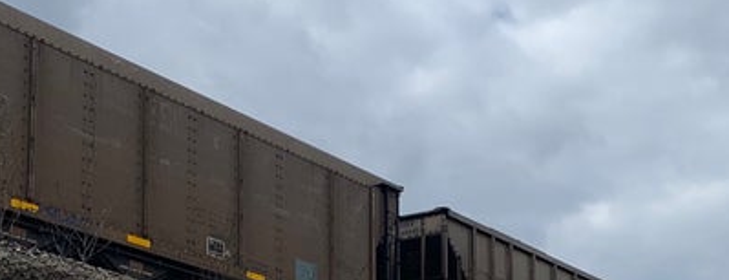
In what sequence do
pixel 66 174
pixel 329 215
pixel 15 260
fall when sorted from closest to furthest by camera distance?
pixel 15 260, pixel 66 174, pixel 329 215

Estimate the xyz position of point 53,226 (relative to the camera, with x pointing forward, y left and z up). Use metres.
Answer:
(11.80, 2.99, -0.83)

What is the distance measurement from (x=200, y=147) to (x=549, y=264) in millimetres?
7591

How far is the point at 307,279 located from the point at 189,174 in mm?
2375

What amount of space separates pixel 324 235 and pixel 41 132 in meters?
4.74

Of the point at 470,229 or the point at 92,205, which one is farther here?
the point at 470,229

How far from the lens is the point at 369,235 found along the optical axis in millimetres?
16729

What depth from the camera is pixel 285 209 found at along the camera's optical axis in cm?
1504

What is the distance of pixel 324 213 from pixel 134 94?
3537 millimetres

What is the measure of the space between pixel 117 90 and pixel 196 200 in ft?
5.05

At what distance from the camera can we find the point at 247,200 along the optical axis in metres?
14.4

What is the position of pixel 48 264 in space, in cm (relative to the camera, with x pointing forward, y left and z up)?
(672, 173, -68)

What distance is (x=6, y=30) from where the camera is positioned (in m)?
11.8

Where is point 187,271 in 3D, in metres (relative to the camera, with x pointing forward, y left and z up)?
(13.44, 1.95, -1.45)

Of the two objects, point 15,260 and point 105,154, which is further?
point 105,154

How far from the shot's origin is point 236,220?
14.1 meters

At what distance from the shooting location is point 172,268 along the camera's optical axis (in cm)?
1327

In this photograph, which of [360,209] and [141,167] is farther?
[360,209]

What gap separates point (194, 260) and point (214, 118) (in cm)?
175

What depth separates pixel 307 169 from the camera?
15.7 meters

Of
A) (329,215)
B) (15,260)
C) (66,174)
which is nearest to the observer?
(15,260)

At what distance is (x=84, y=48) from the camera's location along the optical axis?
12937 millimetres

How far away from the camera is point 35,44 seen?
12088 mm
